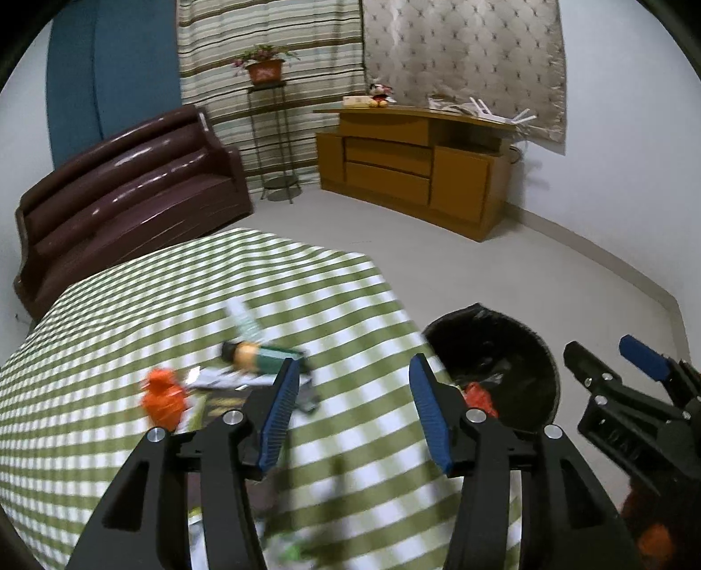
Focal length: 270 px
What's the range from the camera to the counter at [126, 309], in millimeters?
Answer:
275 millimeters or so.
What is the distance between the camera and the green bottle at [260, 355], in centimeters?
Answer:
That's 17.8 centimeters.
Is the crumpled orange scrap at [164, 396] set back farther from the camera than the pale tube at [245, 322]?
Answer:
No
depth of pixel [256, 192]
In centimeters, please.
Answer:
Approximately 198.5 centimeters.
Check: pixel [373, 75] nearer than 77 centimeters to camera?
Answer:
No
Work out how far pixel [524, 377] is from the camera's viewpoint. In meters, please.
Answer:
It's 0.290 meters away.
